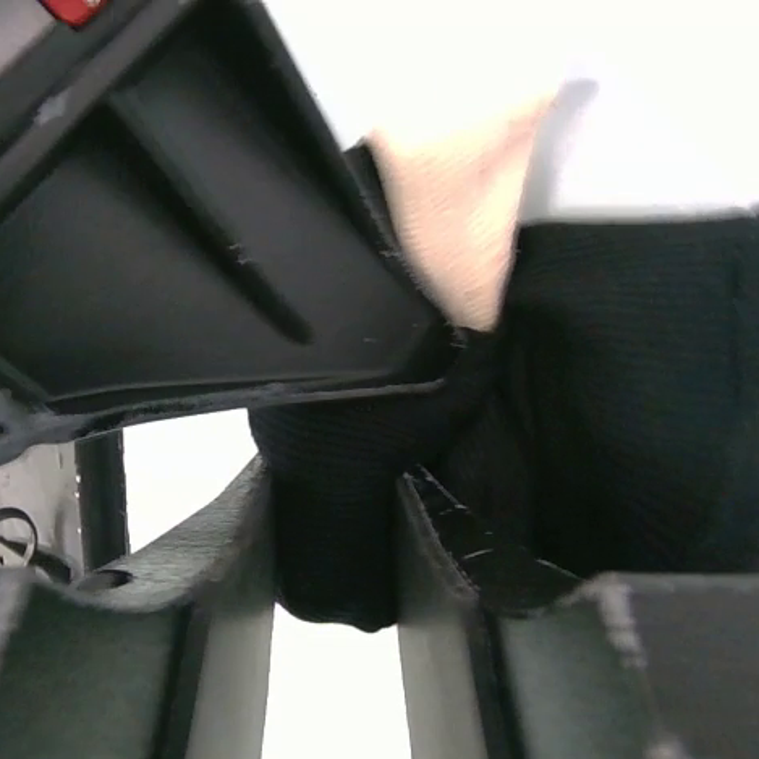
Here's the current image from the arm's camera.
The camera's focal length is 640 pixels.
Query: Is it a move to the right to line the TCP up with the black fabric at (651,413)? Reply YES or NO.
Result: YES
